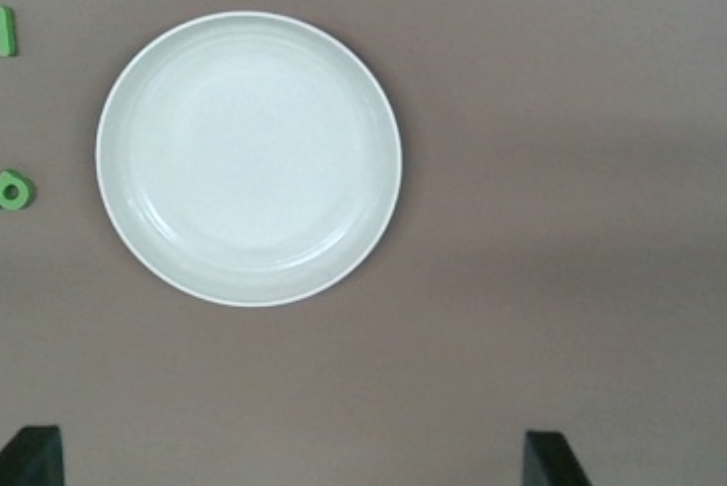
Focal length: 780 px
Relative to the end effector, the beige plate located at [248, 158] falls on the left.
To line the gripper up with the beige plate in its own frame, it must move 0.8 inches up.
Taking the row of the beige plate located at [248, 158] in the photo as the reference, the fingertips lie below it.
